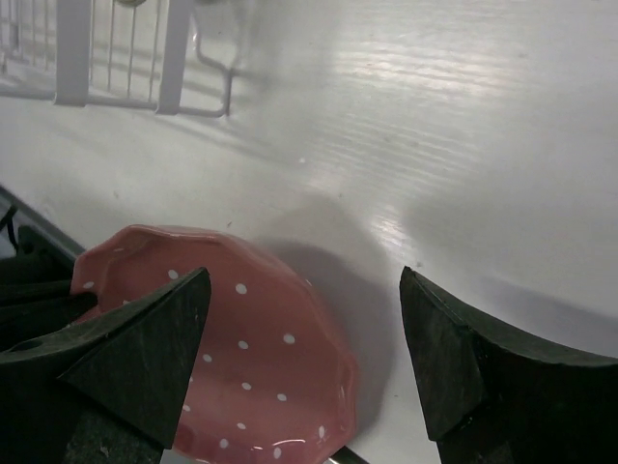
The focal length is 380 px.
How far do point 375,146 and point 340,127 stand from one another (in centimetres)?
2.5

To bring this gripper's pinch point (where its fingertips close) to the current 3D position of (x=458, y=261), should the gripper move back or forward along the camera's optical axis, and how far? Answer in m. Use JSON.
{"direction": "forward", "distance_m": 0.040}

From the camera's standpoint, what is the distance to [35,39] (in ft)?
1.420

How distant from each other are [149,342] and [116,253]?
0.478ft

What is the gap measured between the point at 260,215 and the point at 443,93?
0.464 ft

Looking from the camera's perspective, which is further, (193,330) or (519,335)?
(193,330)

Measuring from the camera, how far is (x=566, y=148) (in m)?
0.156

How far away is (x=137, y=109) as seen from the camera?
1.095 ft

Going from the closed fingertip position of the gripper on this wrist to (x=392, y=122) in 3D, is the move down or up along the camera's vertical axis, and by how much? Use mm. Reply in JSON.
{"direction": "up", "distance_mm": 75}

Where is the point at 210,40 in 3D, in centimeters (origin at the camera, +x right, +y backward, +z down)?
(-7.6, -26.8, -13.5)

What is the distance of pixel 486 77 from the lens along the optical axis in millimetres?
170

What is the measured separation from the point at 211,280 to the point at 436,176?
5.32 inches

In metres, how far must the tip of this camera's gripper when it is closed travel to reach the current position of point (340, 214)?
0.084

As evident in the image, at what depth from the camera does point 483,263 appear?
18.2 centimetres

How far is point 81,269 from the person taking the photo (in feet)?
0.743

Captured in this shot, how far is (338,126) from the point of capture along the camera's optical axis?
21.8 centimetres

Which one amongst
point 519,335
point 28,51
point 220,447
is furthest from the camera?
point 28,51

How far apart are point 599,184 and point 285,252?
0.571 feet

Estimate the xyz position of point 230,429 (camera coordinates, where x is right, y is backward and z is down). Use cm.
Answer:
(-6.3, -27.6, 14.6)

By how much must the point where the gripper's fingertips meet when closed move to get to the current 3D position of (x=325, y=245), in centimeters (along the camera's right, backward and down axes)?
(1.1, -8.6, -0.9)

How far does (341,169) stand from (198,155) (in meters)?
0.131

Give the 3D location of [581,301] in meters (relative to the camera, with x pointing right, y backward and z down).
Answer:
(0.113, -0.161, 0.030)

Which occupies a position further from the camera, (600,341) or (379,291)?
(379,291)

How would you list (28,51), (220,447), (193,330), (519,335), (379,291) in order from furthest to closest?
(28,51), (220,447), (379,291), (193,330), (519,335)

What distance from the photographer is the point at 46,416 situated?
62 millimetres

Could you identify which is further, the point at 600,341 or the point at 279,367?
the point at 279,367

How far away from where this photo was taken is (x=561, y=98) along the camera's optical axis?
154 millimetres
